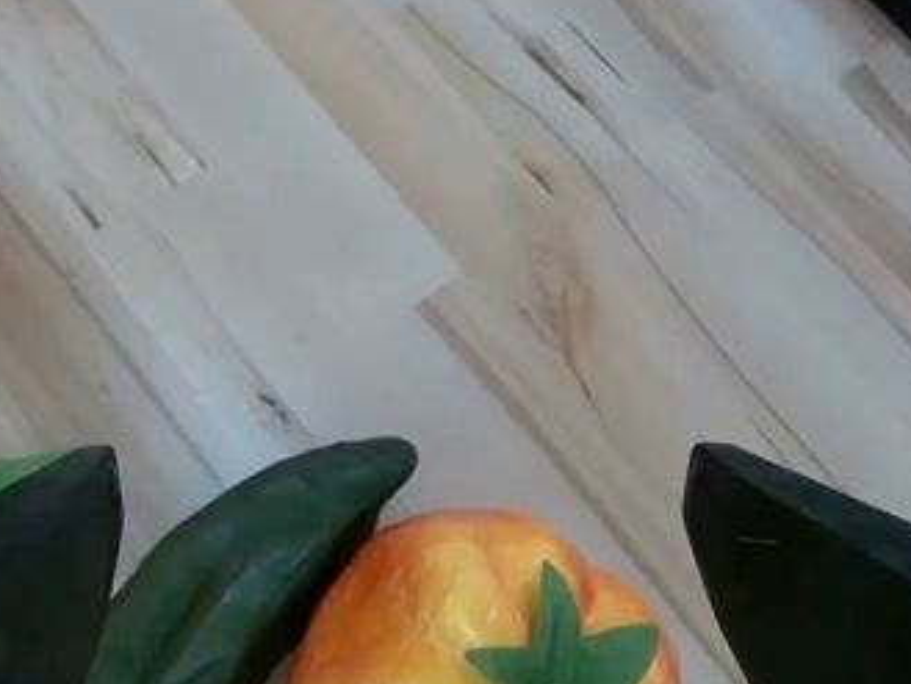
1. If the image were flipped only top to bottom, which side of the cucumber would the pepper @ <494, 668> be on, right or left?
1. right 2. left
1
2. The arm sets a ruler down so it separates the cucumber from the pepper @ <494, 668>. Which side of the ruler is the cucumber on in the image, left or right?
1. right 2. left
2
